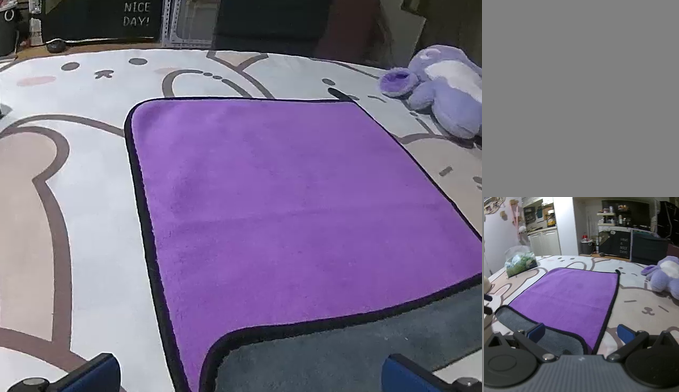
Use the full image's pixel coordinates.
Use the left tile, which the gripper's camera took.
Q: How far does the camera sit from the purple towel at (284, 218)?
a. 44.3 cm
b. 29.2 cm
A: b. 29.2 cm
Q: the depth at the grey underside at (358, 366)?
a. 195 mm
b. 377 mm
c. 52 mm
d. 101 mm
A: a. 195 mm
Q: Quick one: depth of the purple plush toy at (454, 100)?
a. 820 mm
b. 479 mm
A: b. 479 mm
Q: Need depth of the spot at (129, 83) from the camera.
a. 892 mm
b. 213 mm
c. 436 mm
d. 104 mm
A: c. 436 mm
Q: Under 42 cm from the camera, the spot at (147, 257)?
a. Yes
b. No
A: a. Yes
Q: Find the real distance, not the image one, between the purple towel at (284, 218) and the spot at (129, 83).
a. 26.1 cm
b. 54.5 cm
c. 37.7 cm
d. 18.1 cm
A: a. 26.1 cm
